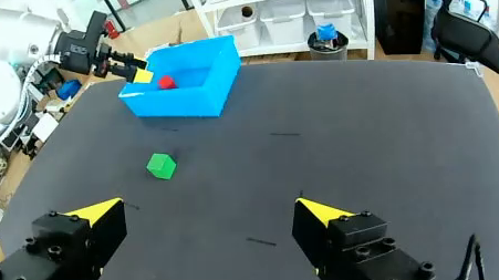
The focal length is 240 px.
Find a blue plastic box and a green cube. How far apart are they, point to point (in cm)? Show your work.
Blue plastic box: pixel (214, 70), depth ≈ 39.5 cm
Green cube: pixel (162, 166), depth ≈ 34.9 cm
Gap in the image plane ≈ 17.6 cm
Depth gap = 39.5 − 34.9 = 4.6 cm
Straight-line distance = √(gap in the image plane² + depth gap²) = √(17.6² + 4.6²) = 18.2 cm
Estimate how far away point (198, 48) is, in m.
0.504
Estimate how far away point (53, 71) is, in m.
3.083
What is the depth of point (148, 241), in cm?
29.7
